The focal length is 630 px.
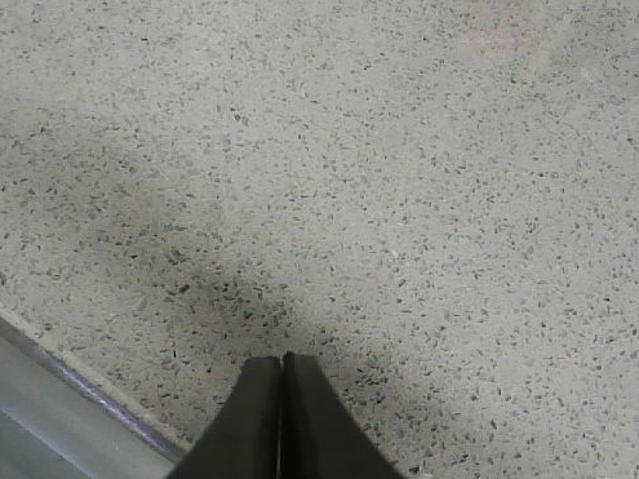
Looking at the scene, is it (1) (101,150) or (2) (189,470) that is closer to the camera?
(2) (189,470)

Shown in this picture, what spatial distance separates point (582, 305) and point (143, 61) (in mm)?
204

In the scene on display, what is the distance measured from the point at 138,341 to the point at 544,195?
18.0 cm

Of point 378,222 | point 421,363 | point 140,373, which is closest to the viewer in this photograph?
point 140,373

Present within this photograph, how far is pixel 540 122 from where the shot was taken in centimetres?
30.2

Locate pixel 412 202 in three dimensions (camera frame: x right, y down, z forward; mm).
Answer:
(38, -15, 264)

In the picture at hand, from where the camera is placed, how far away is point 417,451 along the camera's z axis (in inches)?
8.36

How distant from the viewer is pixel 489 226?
266 millimetres

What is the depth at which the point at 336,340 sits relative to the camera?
0.740 feet

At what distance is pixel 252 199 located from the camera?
0.247m

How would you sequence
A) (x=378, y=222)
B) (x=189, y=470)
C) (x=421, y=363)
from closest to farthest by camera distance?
1. (x=189, y=470)
2. (x=421, y=363)
3. (x=378, y=222)

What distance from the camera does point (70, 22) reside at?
26.7 centimetres

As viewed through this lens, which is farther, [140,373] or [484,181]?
[484,181]

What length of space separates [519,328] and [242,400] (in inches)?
6.89

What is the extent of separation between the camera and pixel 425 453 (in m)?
0.213

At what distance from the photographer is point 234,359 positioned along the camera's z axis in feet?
0.700

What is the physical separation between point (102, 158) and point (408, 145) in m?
0.128

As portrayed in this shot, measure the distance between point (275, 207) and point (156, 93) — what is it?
7.0 cm

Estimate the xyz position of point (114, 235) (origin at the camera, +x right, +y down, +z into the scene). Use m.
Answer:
(-0.074, -0.001, 0.225)

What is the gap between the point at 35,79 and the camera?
0.250 m

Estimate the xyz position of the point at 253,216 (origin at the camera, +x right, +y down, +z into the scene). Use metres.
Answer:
(-0.025, -0.009, 0.243)

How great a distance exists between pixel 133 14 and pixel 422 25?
0.137 metres

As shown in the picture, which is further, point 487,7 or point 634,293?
point 487,7
